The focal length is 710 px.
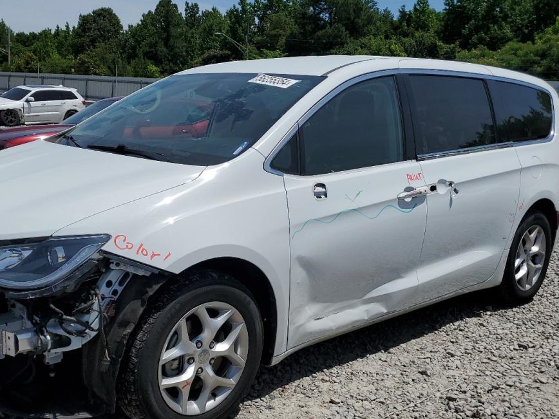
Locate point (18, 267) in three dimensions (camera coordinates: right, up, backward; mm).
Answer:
(-1098, -243, -2899)

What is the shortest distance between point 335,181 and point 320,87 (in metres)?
0.56

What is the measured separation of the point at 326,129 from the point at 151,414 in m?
1.84

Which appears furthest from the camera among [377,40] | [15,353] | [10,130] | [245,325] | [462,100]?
[377,40]

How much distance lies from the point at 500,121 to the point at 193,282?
3152mm

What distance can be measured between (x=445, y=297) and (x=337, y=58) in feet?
5.90

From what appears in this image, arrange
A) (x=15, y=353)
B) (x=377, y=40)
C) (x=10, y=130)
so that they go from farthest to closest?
(x=377, y=40) > (x=10, y=130) > (x=15, y=353)

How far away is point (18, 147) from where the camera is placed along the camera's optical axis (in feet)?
14.7

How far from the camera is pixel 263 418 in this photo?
3753mm

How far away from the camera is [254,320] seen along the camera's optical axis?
351 cm

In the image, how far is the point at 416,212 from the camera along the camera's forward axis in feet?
14.5

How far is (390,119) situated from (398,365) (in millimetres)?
1579

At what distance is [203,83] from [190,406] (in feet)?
6.91

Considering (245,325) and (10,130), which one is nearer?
(245,325)

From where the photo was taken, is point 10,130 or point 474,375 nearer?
point 474,375

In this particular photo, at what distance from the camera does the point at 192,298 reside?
3203 mm

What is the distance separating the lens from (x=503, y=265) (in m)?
5.45

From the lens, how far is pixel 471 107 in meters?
5.17

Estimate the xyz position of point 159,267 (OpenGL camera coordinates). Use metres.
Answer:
(-0.53, -0.26, -3.07)

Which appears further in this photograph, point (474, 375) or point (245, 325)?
point (474, 375)

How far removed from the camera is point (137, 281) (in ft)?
10.0

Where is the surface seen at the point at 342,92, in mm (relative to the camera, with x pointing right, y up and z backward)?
(367, 681, -4184)

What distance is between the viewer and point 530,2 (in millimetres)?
81102
